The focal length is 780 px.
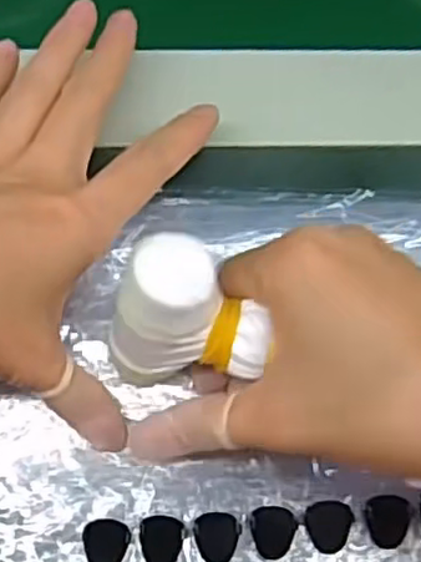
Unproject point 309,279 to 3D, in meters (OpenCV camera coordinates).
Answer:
(0.026, 0.000, 0.214)

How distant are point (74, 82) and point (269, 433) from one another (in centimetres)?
13.2

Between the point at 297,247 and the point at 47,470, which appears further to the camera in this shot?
the point at 47,470

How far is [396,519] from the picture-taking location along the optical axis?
0.866 ft

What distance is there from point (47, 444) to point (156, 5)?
930 mm

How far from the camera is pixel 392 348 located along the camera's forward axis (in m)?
0.20

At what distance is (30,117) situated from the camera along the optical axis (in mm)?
253

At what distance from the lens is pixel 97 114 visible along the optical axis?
0.859 feet

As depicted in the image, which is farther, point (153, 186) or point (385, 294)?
point (153, 186)

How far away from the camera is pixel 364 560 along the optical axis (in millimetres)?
260

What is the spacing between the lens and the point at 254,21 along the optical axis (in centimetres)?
109.0

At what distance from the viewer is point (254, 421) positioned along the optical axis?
0.726 ft

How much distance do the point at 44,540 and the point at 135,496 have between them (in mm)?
34

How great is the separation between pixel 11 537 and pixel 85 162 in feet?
0.42

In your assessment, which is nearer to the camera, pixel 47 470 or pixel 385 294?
pixel 385 294

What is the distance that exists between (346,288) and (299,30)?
0.94 meters

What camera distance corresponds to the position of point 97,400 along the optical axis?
25.3cm

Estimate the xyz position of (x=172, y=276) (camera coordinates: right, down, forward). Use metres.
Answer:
(-0.011, -0.001, 0.215)

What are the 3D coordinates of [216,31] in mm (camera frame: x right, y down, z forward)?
(4, -325, 1098)

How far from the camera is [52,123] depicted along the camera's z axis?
25.3 centimetres

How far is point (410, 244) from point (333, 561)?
4.63 inches
